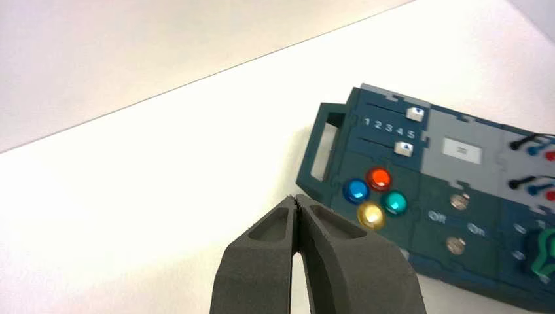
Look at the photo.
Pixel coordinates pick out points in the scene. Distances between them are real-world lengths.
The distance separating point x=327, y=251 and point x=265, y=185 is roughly 34.9 cm.
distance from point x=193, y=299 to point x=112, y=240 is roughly 14.3 cm
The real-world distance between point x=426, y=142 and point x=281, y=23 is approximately 30.1 cm.
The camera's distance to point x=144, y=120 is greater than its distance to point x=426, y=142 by 9.8 cm.
